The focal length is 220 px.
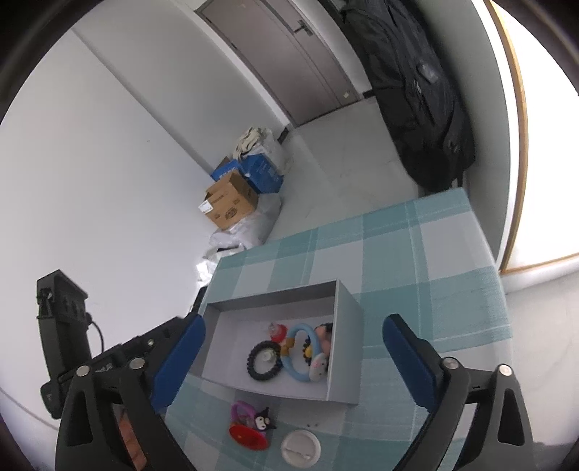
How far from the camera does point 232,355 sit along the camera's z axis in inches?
10.48

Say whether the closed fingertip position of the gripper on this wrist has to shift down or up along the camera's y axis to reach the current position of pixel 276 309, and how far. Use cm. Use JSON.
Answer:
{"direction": "down", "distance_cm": 2.7}

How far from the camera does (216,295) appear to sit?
37.5cm

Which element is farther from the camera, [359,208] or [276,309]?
[359,208]

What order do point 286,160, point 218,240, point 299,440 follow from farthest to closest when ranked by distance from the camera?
point 286,160 > point 218,240 > point 299,440

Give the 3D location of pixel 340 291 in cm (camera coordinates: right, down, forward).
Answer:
(3.5, 3.2, 17.0)

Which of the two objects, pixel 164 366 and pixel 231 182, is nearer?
pixel 164 366

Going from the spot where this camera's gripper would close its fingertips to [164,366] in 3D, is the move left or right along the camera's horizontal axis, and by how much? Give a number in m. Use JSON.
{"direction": "left", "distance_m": 0.048}

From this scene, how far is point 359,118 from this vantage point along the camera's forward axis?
159.6 cm

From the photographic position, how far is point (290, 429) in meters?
0.17

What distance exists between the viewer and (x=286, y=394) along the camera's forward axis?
0.19 meters

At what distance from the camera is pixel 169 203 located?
42.06 inches

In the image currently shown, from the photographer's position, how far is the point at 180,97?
3.795ft

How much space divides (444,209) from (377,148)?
1141 millimetres

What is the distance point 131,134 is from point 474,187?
1490 millimetres

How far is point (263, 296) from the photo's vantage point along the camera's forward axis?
220 mm

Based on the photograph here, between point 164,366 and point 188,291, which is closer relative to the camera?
point 164,366

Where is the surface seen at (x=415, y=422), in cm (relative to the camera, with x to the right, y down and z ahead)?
(9.3, 13.3, 11.6)

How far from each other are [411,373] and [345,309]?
99 mm

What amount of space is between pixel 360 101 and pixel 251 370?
97.82 inches

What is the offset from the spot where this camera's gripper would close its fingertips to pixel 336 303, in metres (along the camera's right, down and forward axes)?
(0.029, 0.003, 0.032)

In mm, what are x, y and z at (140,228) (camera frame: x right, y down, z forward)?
(-772, -116, 918)

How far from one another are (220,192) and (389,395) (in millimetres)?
1158

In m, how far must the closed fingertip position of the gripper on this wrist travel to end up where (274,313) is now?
0.12

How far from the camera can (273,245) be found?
1.220 feet

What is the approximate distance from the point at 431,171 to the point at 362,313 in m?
0.34

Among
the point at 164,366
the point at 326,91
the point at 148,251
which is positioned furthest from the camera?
the point at 326,91
